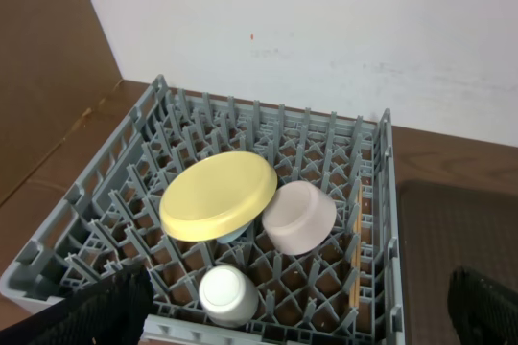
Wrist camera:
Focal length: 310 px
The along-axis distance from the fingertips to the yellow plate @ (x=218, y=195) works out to 0.308 m.
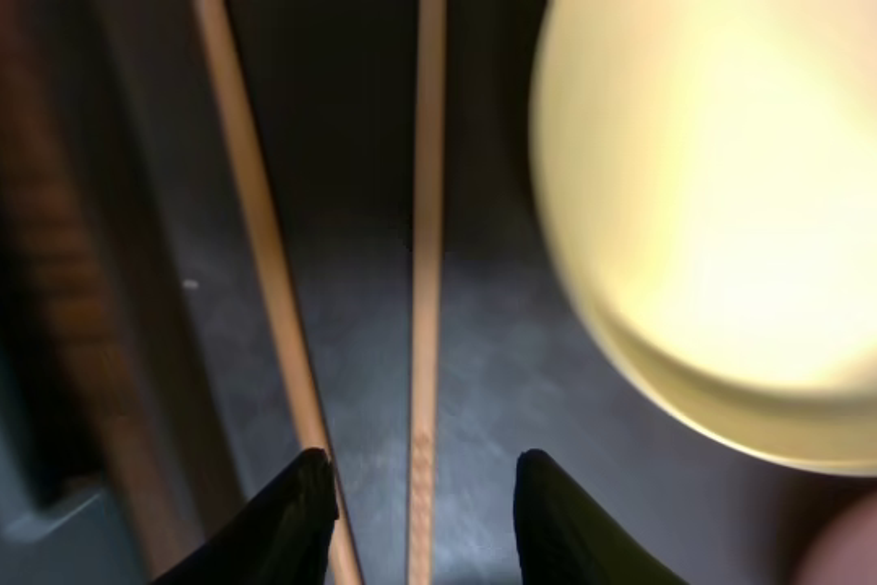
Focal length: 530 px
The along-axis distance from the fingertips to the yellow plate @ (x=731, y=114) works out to 0.084 m.
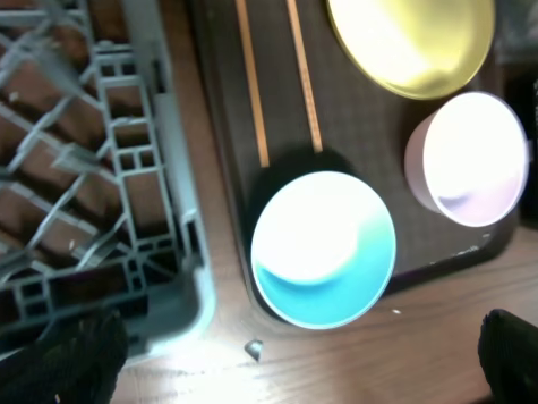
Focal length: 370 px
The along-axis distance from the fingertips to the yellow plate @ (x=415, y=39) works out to 0.320 m.
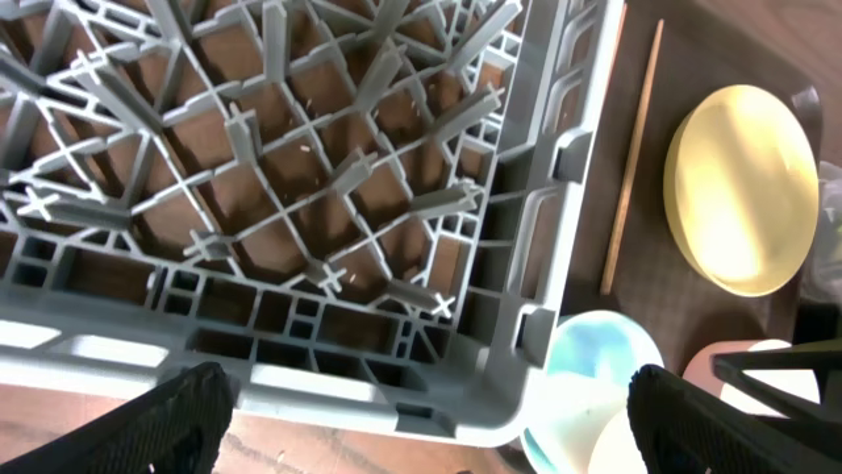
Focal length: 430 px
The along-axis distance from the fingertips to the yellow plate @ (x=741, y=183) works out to 0.307 m.
